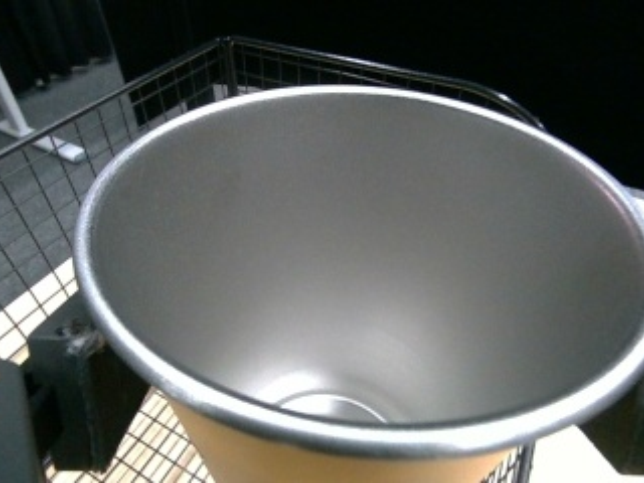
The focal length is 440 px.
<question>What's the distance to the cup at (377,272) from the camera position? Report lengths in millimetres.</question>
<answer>The cup at (377,272) has a depth from the camera of 114 millimeters.</answer>
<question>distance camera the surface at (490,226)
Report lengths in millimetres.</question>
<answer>The surface at (490,226) lies at roughly 87 millimeters from the camera.</answer>
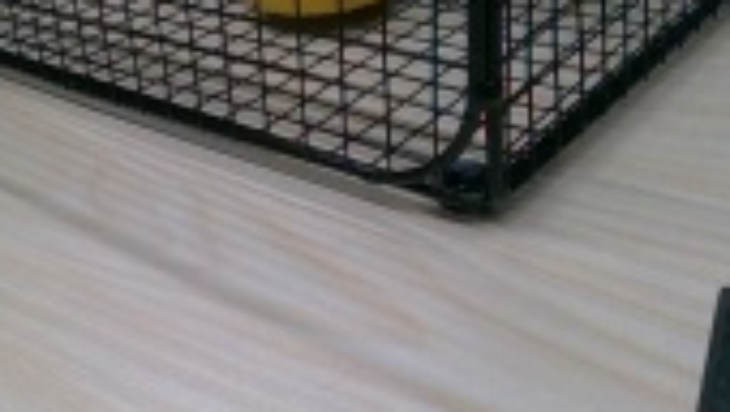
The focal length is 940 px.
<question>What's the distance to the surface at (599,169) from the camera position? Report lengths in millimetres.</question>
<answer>The surface at (599,169) has a depth from the camera of 253 millimeters.</answer>
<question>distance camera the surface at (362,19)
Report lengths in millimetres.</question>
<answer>The surface at (362,19) lies at roughly 346 millimeters from the camera.</answer>
